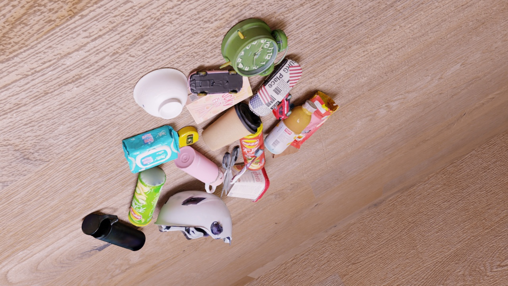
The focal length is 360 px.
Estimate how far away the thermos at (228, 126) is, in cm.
93.4
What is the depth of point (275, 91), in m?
0.875
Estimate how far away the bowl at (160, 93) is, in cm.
75.9
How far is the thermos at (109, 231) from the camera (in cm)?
111.0
